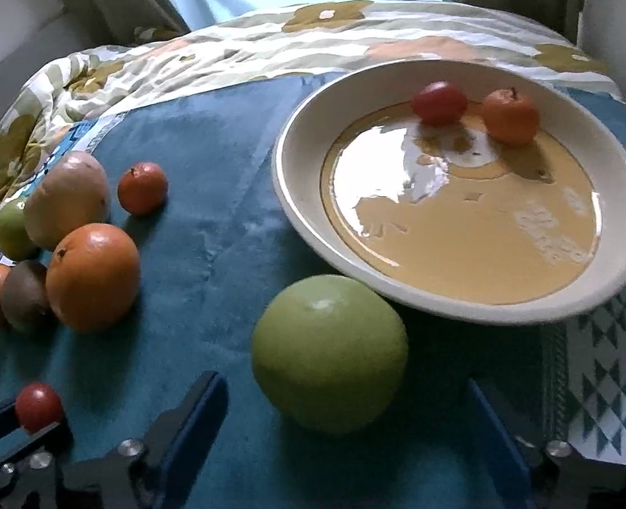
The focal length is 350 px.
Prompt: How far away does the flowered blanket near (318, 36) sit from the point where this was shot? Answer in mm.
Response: 813mm

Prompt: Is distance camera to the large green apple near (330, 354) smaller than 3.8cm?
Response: No

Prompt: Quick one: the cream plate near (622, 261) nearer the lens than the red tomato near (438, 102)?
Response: Yes

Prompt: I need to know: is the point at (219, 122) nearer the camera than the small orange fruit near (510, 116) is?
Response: No

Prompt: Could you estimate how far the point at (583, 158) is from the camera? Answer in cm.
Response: 16.0cm

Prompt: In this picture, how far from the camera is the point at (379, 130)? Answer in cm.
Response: 21.0cm

